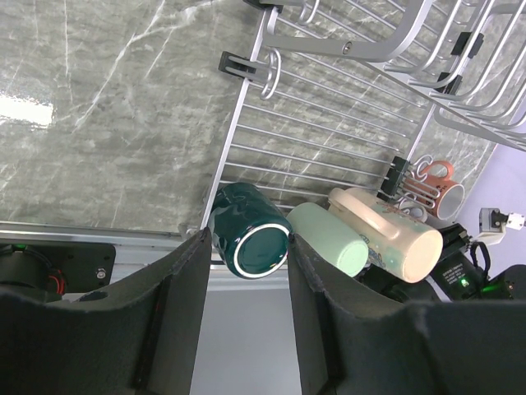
<question>Which of the light green mug near (339, 244) and the dish rack near (348, 78) is the closer one to the gripper's fingertips?</question>
<answer>the light green mug</answer>
<question>The dark teal mug near (249, 228) is the destination. Which way should the light green mug near (339, 244) be pushed: left or right?</question>
<answer>left</answer>
<question>If the robot moves its gripper to the right, does the gripper move toward the tan mug near (404, 246)?</question>
<answer>yes</answer>
<question>quick one: in the image, would the dish rack near (348, 78) go down or up to get to the tan mug near (404, 246)?</question>
<answer>down</answer>
<question>What vertical direction in the picture is the dark teal mug near (249, 228) from the dish rack near (348, 78), up or down?</question>
<answer>down</answer>
